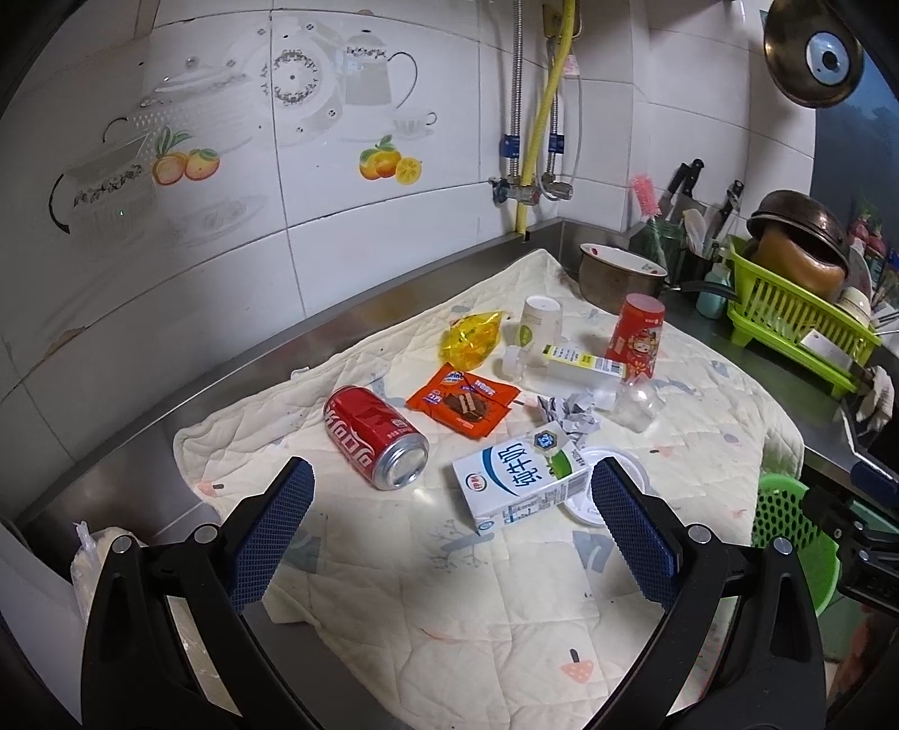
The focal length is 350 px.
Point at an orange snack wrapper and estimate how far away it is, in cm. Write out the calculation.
Pixel: (470, 404)
Endpoints: (429, 381), (503, 417)
Apparent span = √((503 - 429)² + (417 - 381)²) = 82 px
Real span ≈ 10.0 cm
Distance from the camera = focal length × real span / apparent span = 350 × 10.0 / 82 = 42.7 cm
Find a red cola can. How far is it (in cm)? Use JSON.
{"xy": [379, 442], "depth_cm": 29.5}
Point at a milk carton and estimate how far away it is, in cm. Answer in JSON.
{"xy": [520, 477], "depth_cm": 27.9}
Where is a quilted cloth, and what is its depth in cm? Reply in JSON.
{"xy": [516, 627], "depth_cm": 21.2}
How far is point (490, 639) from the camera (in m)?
0.204
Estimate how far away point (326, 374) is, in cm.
36.5
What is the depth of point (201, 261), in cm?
24.9
